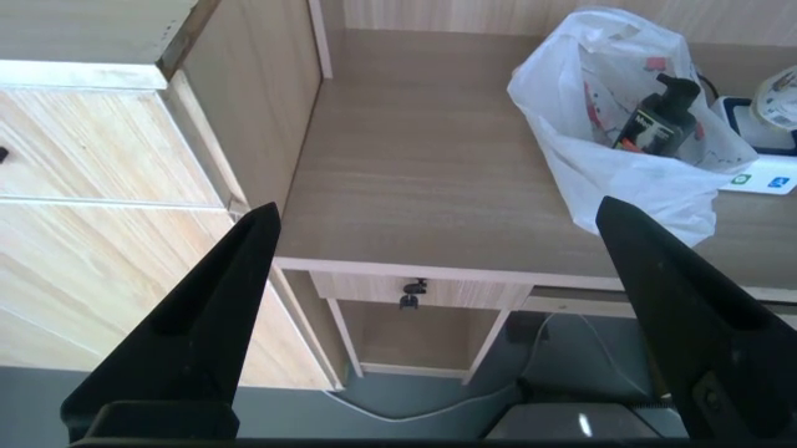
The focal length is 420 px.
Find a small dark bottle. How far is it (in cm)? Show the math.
Position in the image: (660, 126)
Edge pixels: (640, 105), (686, 136)
Size in the image = √((686 − 640)² + (136 − 105)²) = 55 px
Physical size ≈ 6.1 cm
Distance = focal length × physical size ÷ size in the image = 420 × 6.1 ÷ 55 = 46.6 cm
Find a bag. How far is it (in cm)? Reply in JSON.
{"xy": [582, 81], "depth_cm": 57.3}
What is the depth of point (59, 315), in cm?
62.8
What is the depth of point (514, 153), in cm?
55.6
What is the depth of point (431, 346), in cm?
100.0
